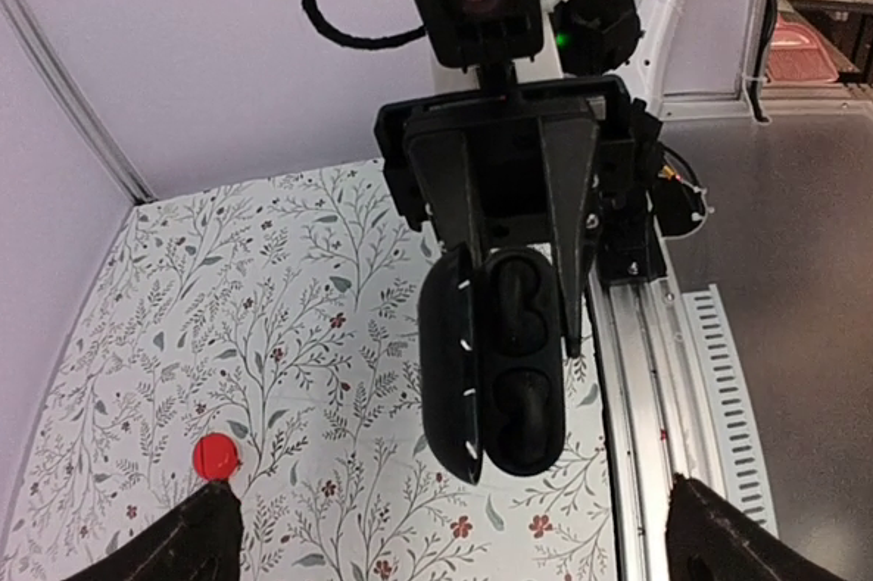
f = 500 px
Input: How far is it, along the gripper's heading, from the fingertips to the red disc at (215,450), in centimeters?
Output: 24.1 centimeters along the approach axis.
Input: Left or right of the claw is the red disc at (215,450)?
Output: Left.
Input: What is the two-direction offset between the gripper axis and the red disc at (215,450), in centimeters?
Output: Shift 23.0 centimeters left and 26.3 centimeters down.
